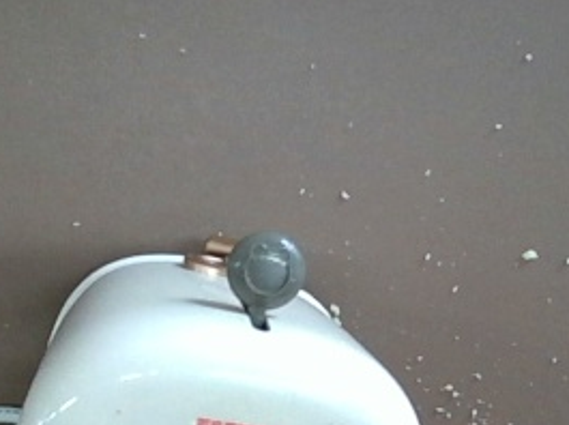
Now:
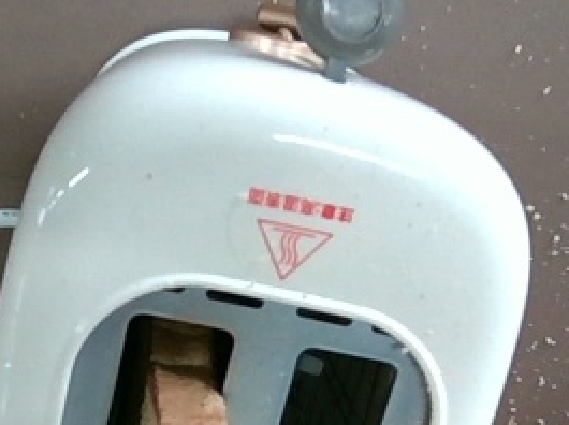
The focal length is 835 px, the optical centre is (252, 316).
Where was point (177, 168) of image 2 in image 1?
[139, 405]
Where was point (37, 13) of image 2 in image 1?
[21, 242]
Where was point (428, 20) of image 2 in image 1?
[350, 236]
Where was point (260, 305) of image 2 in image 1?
out of view
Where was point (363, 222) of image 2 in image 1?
out of view
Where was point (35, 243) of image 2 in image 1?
out of view
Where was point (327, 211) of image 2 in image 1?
out of view
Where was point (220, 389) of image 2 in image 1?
out of view
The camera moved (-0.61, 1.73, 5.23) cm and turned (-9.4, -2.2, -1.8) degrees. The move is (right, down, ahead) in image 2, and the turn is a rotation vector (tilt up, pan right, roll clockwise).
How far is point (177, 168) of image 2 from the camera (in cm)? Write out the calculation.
In image 1: (139, 405)
Lens distortion: small
With the camera's turn undone = (139, 405) rotated by (9.4, 2.2, 1.8) degrees = (171, 264)
Parallax in y = 264 - 168 = 96 px
Pixels from centre = 264 - 316 = -52 px
Depth = (focal length × move down - pixels from centre × move ahead) / parallax = (835 × 1.73 - (-52) × 5.23) / 96 = (1444.55 - (-271.96)) / 96 = 1716.51 / 96 = 17.9 cm
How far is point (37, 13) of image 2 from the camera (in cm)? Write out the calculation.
In image 1: (21, 242)
Lens distortion: small
With the camera's turn undone = (21, 242) rotated by (9.4, 2.2, 1.8) degrees = (54, 95)
Parallax in y = 95 - 13 = 82 px
Pixels from centre = 95 - 316 = -221 px
Depth = (focal length × move down - pixels from centre × move ahead) / parallax = (835 × 1.73 - (-221) × 5.23) / 82 = (1444.55 - (-1155.83)) / 82 = 2600.38 / 82 = 31.7 cm
